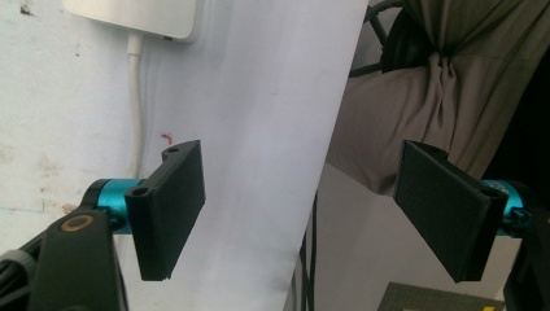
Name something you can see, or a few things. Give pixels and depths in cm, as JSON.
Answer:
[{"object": "strip", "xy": [136, 16], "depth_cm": 19.3}]

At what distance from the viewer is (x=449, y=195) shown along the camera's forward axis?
81 mm

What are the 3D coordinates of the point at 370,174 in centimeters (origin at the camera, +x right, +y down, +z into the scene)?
(15.2, 3.0, 45.0)

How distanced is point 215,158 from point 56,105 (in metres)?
0.137

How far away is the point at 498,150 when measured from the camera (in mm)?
389

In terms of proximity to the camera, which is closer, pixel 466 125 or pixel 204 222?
pixel 204 222

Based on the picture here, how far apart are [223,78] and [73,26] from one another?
120 millimetres

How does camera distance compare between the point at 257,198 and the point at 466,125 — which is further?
the point at 466,125

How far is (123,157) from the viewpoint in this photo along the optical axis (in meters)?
0.248

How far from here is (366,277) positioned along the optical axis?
3.700 ft

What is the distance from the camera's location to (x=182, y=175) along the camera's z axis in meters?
0.092

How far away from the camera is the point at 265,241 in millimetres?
289

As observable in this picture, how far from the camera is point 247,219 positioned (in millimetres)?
279

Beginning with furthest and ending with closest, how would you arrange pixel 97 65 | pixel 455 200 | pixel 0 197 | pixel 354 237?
1. pixel 354 237
2. pixel 0 197
3. pixel 97 65
4. pixel 455 200

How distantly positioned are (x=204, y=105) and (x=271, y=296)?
21.7cm

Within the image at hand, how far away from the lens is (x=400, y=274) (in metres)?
1.145

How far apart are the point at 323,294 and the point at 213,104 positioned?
1099 mm

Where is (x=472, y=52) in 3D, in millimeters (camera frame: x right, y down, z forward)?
(289, -151, 408)
